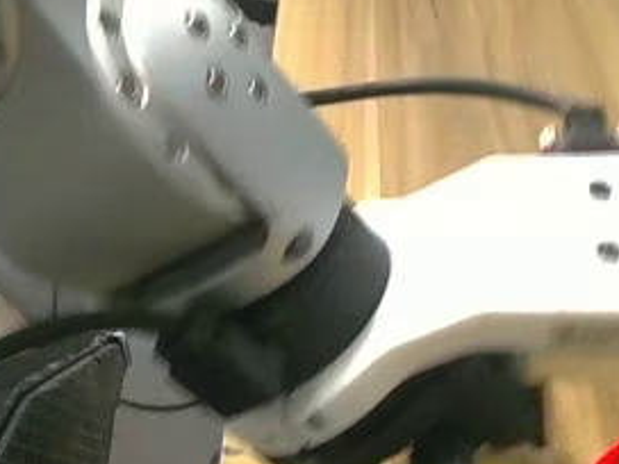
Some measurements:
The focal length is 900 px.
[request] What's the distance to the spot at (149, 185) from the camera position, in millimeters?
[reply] Around 161 millimeters.
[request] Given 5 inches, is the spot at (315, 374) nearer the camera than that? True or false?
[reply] False.
